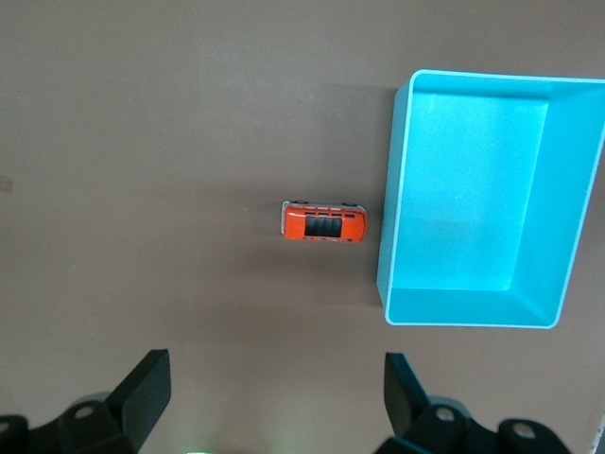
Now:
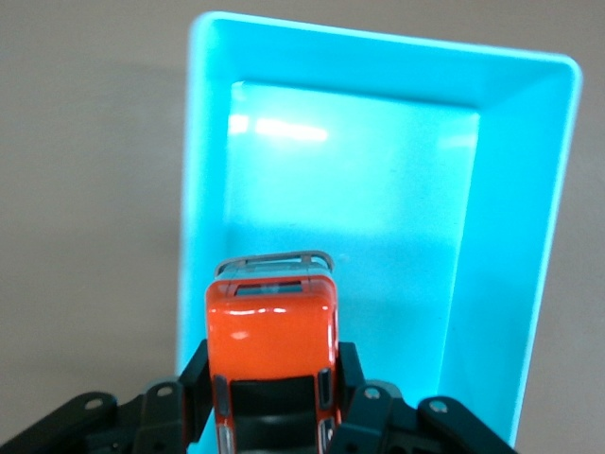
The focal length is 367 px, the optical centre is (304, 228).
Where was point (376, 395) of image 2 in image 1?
on the gripper
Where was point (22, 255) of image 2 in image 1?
[270, 203]
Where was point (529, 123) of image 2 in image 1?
[583, 113]
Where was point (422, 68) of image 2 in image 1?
[521, 86]
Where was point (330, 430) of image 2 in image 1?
moved
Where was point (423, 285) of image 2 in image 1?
[507, 212]
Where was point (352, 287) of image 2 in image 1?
[462, 215]
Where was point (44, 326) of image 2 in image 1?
[282, 245]
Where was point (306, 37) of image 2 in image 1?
[463, 77]
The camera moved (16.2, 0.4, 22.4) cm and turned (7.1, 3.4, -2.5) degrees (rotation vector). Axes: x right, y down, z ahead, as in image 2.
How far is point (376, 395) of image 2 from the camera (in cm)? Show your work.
Same point in image 1: it moves with the camera, so can't triangulate
Depth ≈ 11.3 cm
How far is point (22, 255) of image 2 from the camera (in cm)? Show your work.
Same point in image 1: (270, 203)
Lens distortion: small
With the camera's turn undone = (270, 203) rotated by (-7.1, -3.4, 2.5) degrees = (248, 247)
Shift in x = 248 - 22 = 226 px
Pixels from centre = 248 - 304 = -56 px
Depth = (focal length · move right - pixels from centre · move ahead) / shift = (367 · 16.2 - (-56) · 22.4) / 226 = (5945.4 - (-1254.4)) / 226 = 7199.8 / 226 = 31.9 cm
